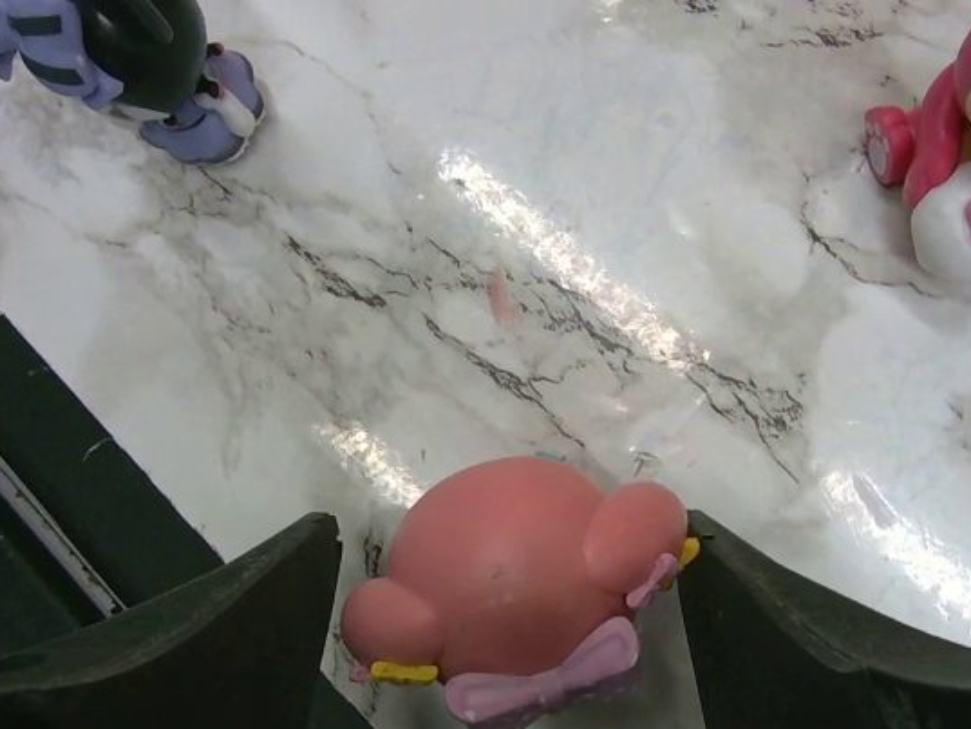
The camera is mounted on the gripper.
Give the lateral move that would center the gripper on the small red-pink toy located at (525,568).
right by 0.2 inches
